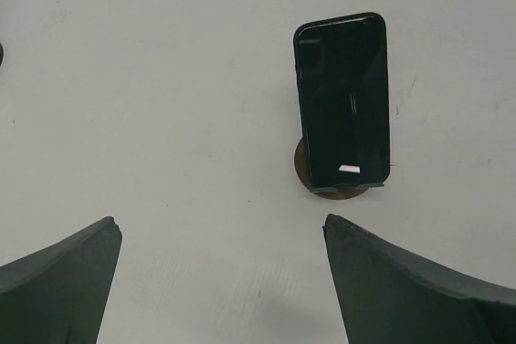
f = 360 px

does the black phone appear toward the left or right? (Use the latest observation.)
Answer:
right
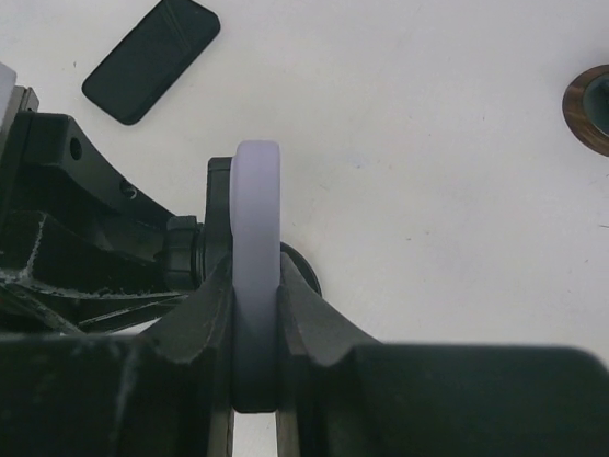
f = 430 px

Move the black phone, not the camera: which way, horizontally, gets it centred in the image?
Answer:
right
